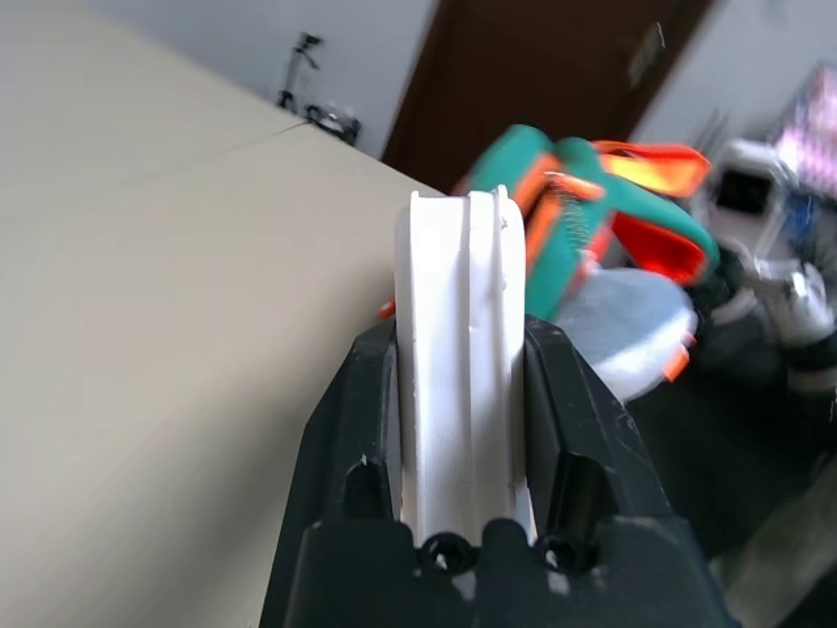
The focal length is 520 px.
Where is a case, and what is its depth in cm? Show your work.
Location: (462, 339)
Edge pixels: (401, 369), (521, 365)
Span in pixels = sqrt((521 - 401)**2 + (369 - 365)**2) = 120 px
Physical span ~ 2.6 cm
Distance from the camera = focal length * physical span / span in pixels = 520 * 2.6 / 120 = 11.3 cm
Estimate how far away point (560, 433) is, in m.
0.083
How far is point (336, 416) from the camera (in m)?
0.089
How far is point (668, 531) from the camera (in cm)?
6.4
